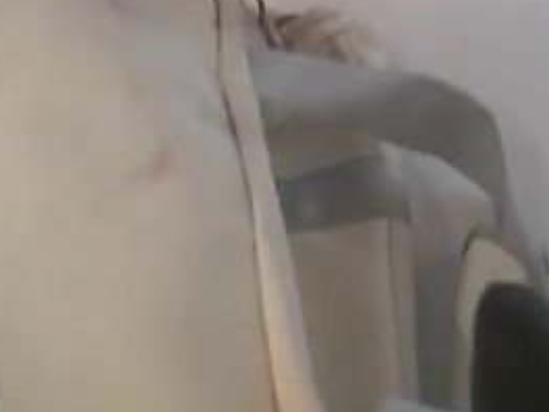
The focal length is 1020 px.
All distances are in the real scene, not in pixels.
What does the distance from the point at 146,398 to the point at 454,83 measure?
0.33 metres

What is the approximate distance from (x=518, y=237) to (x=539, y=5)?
0.638 feet

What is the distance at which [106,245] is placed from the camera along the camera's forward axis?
0.33 meters

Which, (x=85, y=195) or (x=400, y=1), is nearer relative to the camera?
(x=85, y=195)

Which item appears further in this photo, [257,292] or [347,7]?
[347,7]

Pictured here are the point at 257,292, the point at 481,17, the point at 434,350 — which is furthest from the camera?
the point at 481,17

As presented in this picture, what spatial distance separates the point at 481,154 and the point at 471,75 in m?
0.08

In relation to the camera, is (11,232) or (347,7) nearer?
(11,232)

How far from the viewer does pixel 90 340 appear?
1.017ft

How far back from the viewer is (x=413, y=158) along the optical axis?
53.3 centimetres

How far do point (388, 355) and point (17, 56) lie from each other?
0.658ft

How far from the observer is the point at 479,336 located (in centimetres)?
12.0

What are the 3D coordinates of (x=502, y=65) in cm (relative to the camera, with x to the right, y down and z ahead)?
(12.8, -8.0, 58.4)

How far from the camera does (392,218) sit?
494 millimetres

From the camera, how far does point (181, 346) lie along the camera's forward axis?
0.995 feet

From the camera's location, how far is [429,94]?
1.587 ft

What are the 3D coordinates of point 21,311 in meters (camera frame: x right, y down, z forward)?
(-0.079, 0.033, 0.320)

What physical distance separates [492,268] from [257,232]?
7.46 inches

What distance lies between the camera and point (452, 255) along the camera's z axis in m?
0.48

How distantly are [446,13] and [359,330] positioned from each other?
0.25 metres

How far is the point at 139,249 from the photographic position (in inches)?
12.70

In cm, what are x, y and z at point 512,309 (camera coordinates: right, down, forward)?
(2.5, 1.1, 11.1)

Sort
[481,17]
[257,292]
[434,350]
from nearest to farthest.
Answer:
[257,292], [434,350], [481,17]
